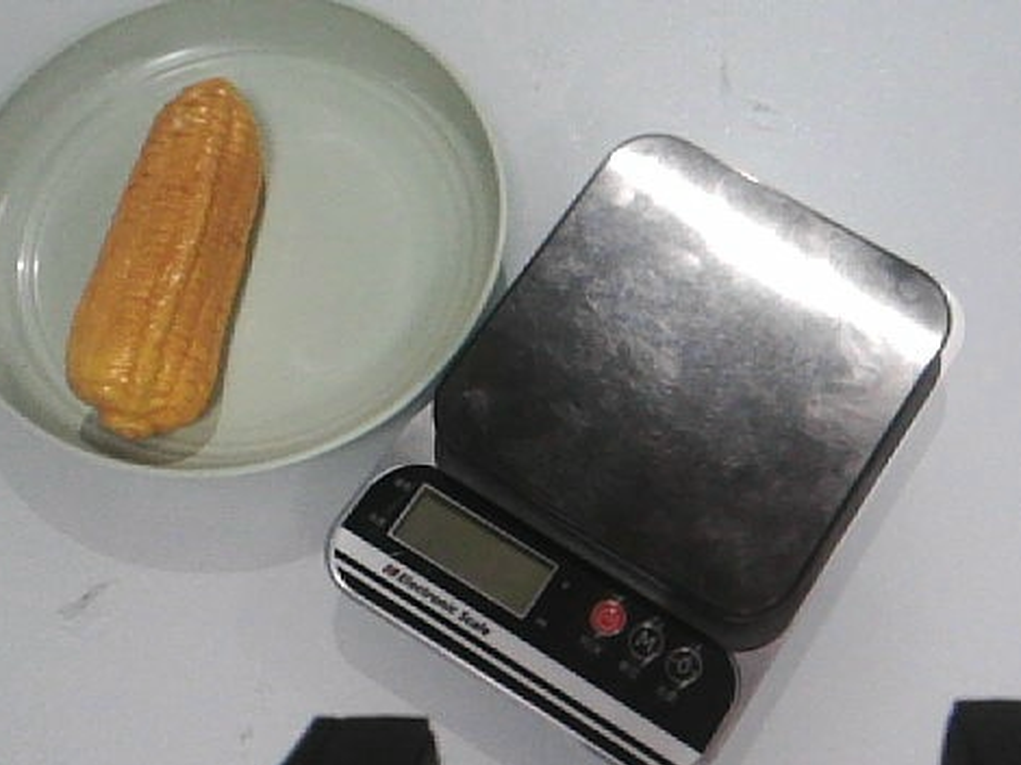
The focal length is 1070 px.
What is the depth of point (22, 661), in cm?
36.1
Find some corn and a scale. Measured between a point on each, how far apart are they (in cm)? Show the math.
Corn: pixel (168, 248), depth ~ 35.7 cm
Scale: pixel (694, 379), depth ~ 35.5 cm
Offset in the image plane ~ 17.9 cm
Depth offset = 35.7 - 35.5 = 0.2 cm
Distance = sqrt(offset in the image plane**2 + depth offset**2) = sqrt(17.9**2 + 0.2**2) = 17.9 cm
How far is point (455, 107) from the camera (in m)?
0.404
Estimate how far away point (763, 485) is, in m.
0.344
